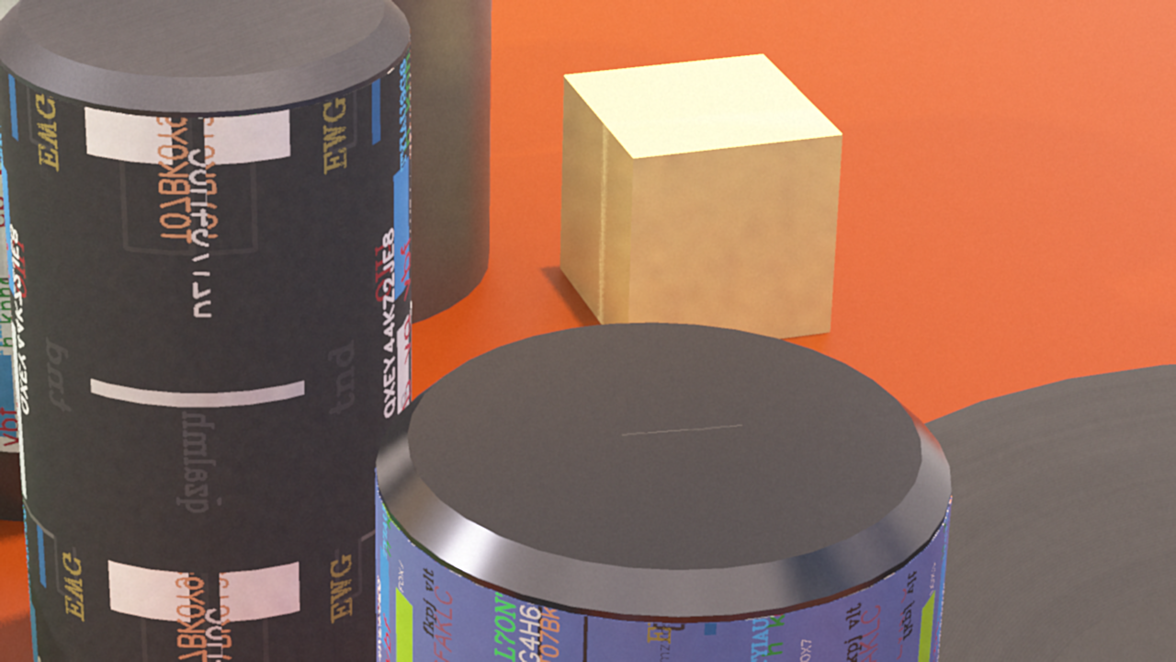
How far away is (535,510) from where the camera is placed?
15.57 inches

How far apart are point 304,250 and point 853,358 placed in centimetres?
20.3

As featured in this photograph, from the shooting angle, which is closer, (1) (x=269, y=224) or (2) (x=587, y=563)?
(2) (x=587, y=563)

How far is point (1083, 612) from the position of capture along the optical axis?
0.577 metres

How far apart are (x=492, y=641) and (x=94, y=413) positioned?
14.0 centimetres

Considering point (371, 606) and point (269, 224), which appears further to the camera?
point (371, 606)

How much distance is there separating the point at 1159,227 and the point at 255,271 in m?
0.302

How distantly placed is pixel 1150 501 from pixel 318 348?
0.583 feet

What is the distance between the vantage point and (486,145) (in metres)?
0.695

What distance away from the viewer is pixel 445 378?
42.6 cm

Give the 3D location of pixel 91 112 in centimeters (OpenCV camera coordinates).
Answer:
(-7.5, -3.3, 48.7)

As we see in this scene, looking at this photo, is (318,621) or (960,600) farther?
(960,600)

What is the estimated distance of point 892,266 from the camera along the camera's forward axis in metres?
0.716

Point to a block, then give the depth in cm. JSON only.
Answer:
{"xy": [700, 197], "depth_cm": 66.2}

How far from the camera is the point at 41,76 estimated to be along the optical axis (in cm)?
49.2

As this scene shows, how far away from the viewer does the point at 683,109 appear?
2.216 ft

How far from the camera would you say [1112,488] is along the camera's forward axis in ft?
1.979

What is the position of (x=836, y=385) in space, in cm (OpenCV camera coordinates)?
(3.3, 0.7, 42.7)
